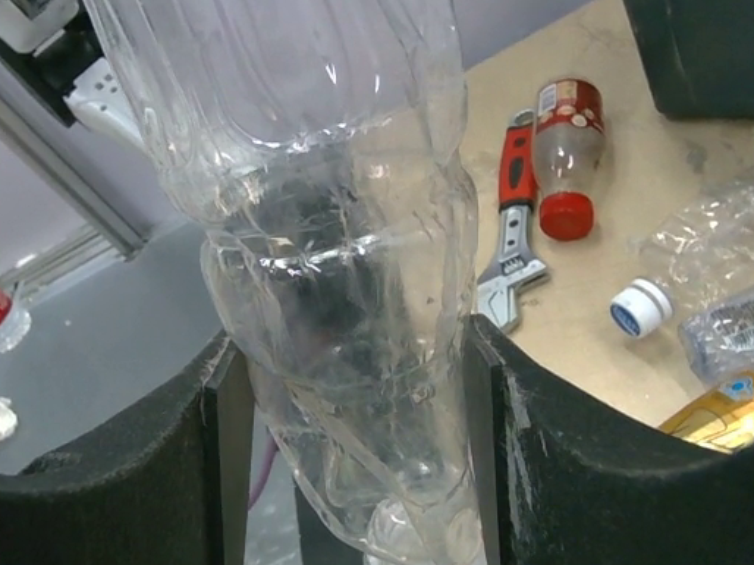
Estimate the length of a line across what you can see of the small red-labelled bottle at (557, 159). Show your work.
Physical span ≈ 5.0 cm
Edge pixels: (534, 159), (600, 159)
Apparent span = 600 − 534 = 66 px
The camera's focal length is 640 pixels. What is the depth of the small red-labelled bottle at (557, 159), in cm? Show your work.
Depth = focal length × physical span / apparent span = 640 × 5.0 / 66 = 48.5 cm
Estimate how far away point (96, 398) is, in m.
0.595
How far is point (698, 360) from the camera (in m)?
0.368
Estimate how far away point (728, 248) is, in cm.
39.9
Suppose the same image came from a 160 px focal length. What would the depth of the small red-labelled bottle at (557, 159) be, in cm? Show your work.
Depth = focal length × physical span / apparent span = 160 × 5.0 / 66 = 12.1 cm
